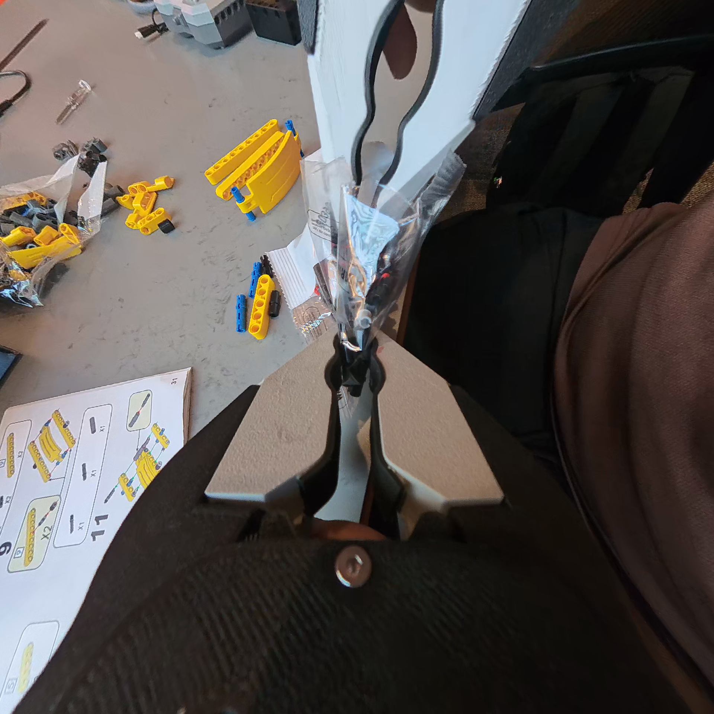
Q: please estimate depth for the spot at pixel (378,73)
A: 0.248 m
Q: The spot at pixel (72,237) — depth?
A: 0.228 m
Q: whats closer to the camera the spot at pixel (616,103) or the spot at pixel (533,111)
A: The spot at pixel (616,103)
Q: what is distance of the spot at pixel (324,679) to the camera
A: 0.039 m
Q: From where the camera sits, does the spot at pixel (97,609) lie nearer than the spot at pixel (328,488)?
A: Yes
